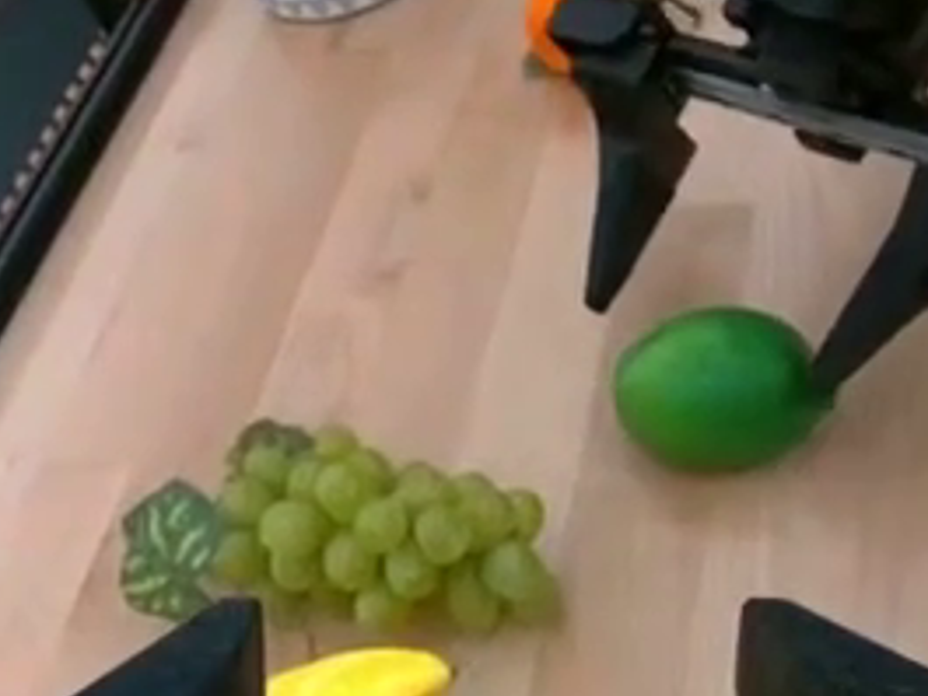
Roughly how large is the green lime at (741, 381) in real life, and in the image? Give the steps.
Physical size: about 6.3 cm
Endpoints: (625, 426), (812, 355)
Size in the image = sqrt((812 - 625)^2 + (426 - 355)^2) = 200 px
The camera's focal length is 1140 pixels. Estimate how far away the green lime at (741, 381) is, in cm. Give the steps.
Distance from the camera = focal length * physical size / size in the image = 1140 * 6.3 / 200 = 35.9 cm
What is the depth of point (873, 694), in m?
0.082
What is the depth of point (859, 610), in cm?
34.3
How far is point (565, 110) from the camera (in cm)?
51.5
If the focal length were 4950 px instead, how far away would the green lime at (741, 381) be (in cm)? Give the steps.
Distance from the camera = focal length * physical size / size in the image = 4950 * 6.3 / 200 = 155.9 cm
